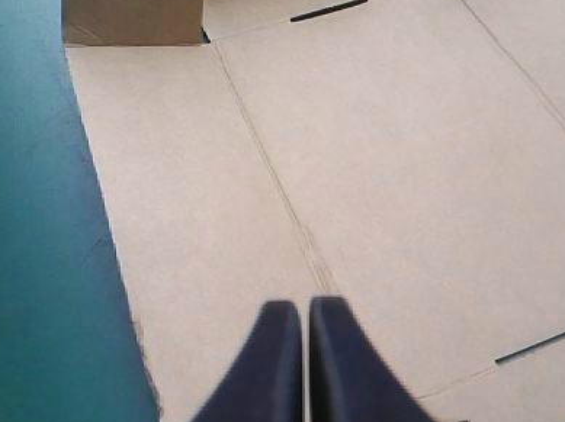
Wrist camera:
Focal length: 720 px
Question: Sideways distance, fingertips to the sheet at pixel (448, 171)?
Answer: That's 89 millimetres right.

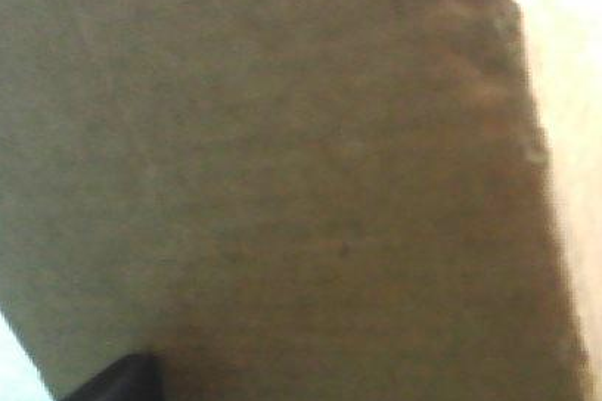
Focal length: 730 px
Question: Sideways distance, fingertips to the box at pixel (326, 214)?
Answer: That's 12 millimetres left.

